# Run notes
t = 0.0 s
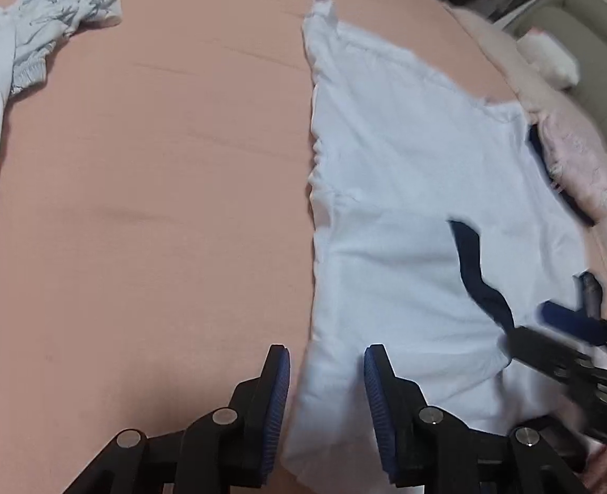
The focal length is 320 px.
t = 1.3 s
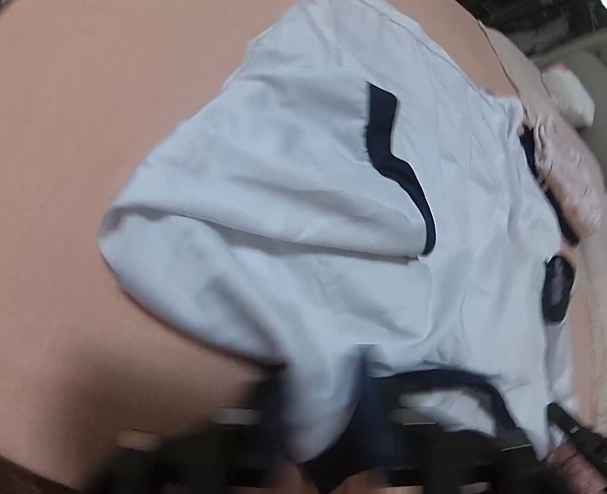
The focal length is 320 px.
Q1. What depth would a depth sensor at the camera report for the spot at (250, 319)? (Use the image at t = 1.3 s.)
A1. The camera's distance to the spot at (250, 319) comes out to 3.9 inches.

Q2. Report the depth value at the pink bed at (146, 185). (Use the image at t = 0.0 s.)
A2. The pink bed at (146, 185) has a depth from the camera of 5.6 inches.

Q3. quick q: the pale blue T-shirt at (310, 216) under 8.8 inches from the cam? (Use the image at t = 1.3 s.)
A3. yep

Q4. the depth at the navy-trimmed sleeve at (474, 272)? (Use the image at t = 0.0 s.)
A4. From the lens, the navy-trimmed sleeve at (474, 272) is about 6.4 inches away.

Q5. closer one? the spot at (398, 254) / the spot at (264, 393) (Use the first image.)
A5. Looking at the spot at (398, 254) and the spot at (264, 393), the camera sits closer to the spot at (264, 393).

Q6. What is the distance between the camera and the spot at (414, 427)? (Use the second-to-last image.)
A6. The camera sees the spot at (414, 427) at a depth of 2.7 inches.

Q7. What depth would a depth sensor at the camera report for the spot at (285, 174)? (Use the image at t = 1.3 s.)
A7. The distance from the camera to the spot at (285, 174) is 4.5 inches.

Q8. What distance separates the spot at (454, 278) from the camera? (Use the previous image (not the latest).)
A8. The estimated depth of the spot at (454, 278) from the camera is 6.3 inches.

